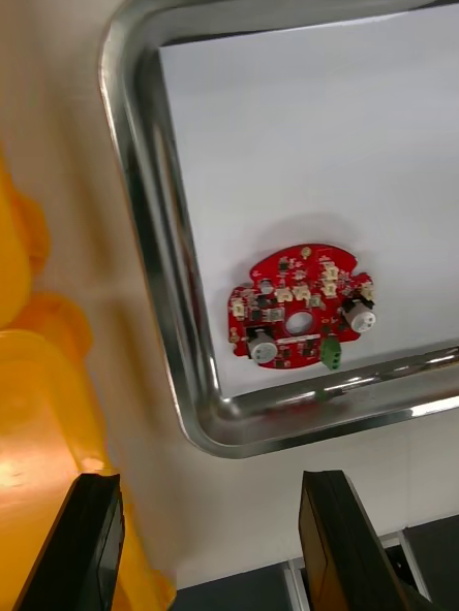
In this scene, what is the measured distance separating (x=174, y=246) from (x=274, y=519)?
24.6 cm

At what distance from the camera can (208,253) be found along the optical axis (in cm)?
23.6

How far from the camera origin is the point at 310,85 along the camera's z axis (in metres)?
0.211

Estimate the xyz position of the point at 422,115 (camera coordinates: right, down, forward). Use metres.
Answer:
(0.108, -0.107, 0.227)

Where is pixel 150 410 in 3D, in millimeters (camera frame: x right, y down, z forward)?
(-53, 71, 274)

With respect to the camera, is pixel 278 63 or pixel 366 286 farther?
pixel 366 286

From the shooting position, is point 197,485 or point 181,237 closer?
point 181,237

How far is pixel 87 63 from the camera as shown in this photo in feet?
0.633

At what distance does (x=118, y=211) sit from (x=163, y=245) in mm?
36

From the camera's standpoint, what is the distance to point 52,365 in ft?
0.577

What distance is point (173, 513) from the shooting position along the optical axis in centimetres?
31.4

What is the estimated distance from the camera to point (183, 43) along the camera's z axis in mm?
192

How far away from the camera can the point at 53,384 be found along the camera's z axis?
0.179 meters

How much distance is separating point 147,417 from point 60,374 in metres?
0.109

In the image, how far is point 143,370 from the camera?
26.1cm

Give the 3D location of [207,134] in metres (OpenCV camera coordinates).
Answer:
(-0.012, -0.090, 0.211)

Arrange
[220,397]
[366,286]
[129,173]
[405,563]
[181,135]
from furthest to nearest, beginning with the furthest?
[405,563], [220,397], [366,286], [181,135], [129,173]

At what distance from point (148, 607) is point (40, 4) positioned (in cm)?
33.3

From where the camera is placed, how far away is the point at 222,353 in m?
0.263

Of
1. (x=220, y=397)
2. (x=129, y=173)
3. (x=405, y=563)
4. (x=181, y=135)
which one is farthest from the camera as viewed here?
(x=405, y=563)

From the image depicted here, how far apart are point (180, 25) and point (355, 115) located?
0.103 meters

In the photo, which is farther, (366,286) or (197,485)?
(197,485)

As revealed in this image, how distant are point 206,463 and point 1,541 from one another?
16.0 centimetres
